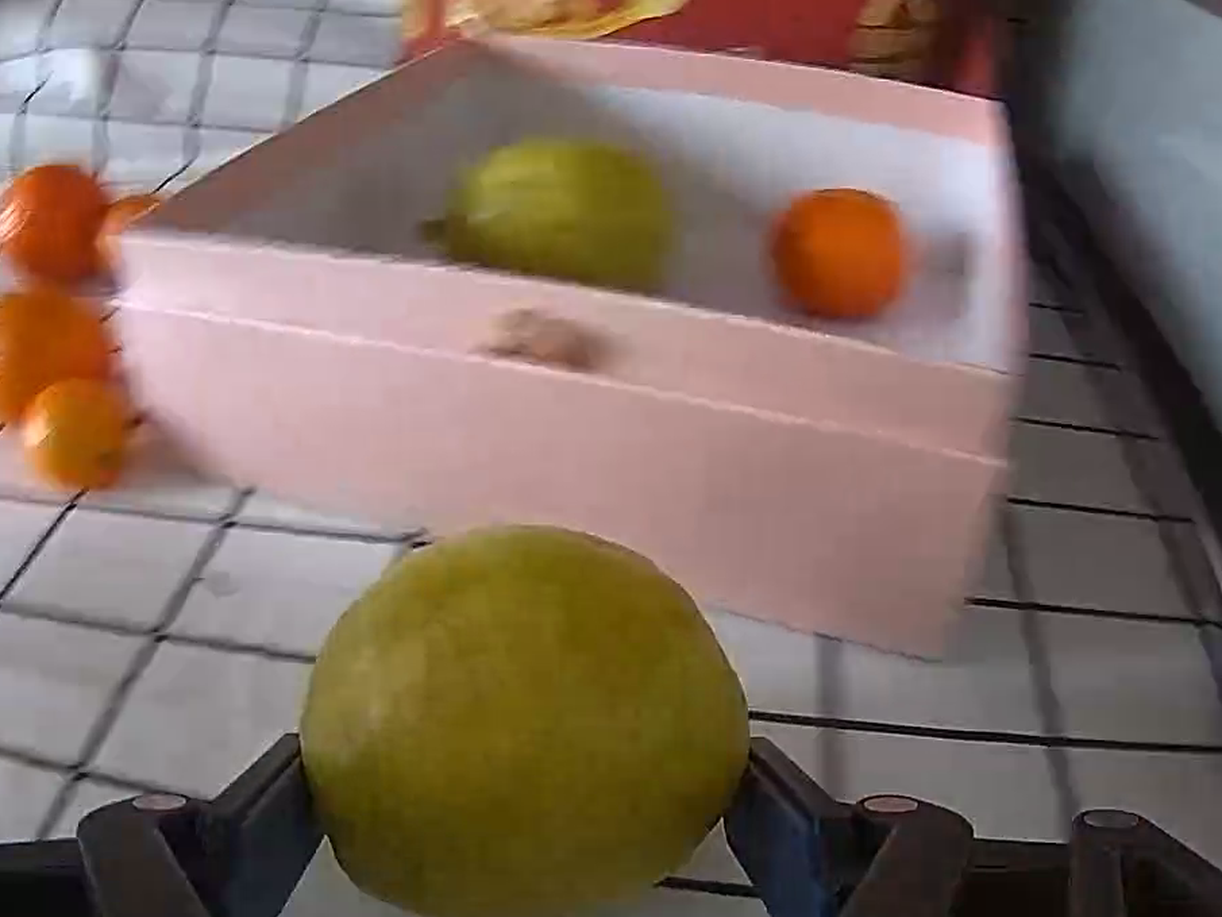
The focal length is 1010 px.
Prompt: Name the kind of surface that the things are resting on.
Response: White tiles with dark grout lines

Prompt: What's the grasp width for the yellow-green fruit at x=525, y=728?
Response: 0.052 m

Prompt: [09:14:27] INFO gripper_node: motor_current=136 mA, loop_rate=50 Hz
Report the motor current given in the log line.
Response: 136 mA

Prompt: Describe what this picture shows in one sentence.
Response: A gripper holds a yellow-green fruit in front of a pink box with more fruit inside, while several orange fruits sit to the left on a tiled surface.

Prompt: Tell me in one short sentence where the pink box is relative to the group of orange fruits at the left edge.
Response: The pink box is to the right of the group of orange fruits.

